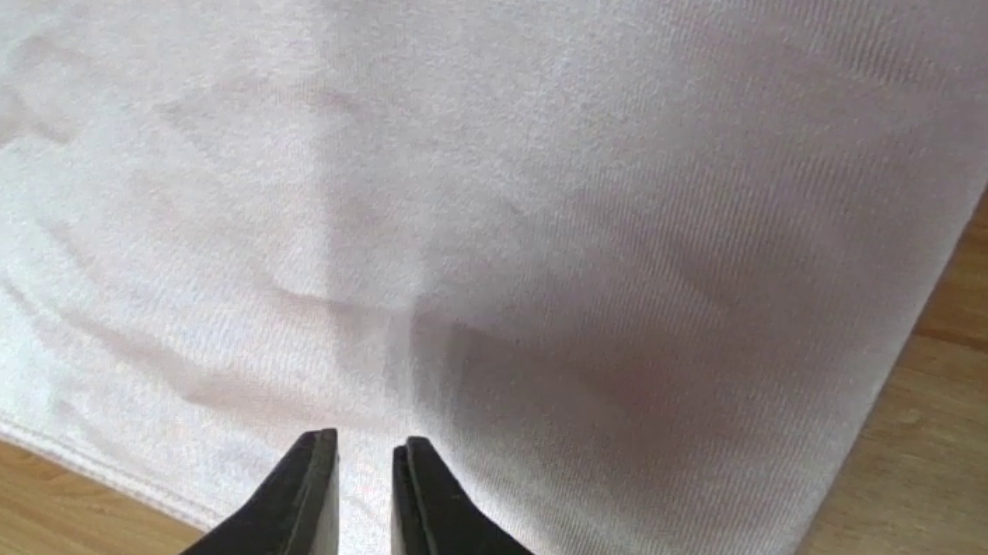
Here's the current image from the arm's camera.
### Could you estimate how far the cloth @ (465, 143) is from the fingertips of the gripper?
Approximately 5.3 centimetres

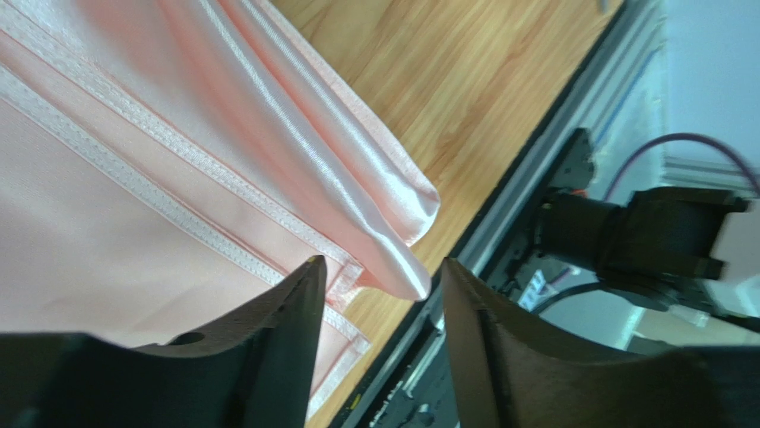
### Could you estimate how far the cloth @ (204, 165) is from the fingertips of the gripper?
Approximately 9.1 centimetres

